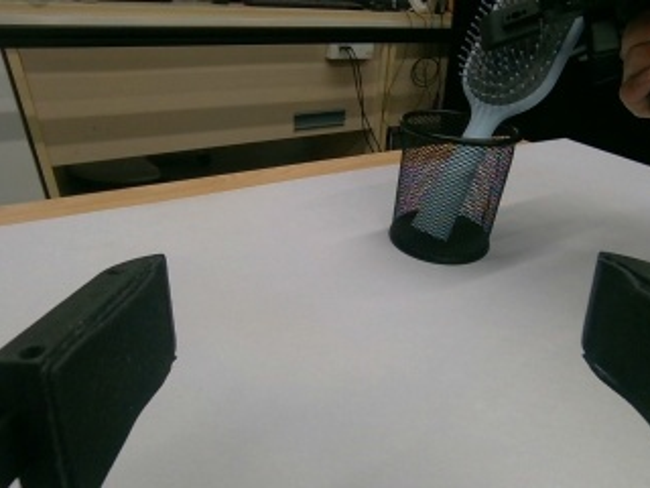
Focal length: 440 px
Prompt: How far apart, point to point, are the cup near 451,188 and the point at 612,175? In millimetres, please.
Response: around 338 mm

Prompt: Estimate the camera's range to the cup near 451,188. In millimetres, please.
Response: around 311 mm

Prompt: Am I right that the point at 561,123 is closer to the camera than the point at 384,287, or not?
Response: no

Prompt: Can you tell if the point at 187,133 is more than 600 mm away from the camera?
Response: yes

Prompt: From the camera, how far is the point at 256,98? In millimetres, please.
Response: around 1468 mm

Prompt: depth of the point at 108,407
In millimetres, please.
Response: around 71 mm

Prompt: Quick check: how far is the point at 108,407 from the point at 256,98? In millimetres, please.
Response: around 1499 mm

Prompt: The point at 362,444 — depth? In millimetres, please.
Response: around 199 mm

